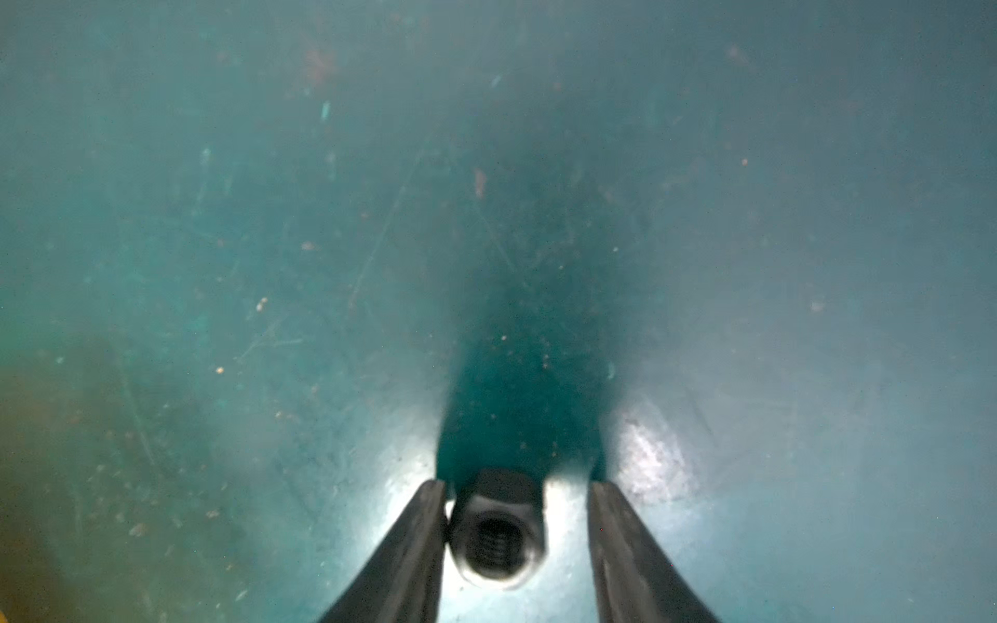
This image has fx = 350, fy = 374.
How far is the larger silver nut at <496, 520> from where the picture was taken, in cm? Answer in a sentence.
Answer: Looking through the camera, the larger silver nut at <496, 520> is about 8.7 centimetres away.
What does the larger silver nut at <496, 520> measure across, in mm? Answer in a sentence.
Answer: The span of the larger silver nut at <496, 520> from edge to edge is 24 millimetres.
